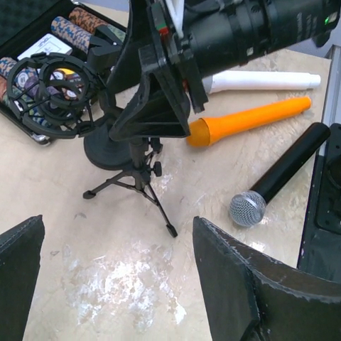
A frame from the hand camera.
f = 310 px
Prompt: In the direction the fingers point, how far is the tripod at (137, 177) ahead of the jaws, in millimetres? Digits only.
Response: 207

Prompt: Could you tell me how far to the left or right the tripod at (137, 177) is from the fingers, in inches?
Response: right: 0.5

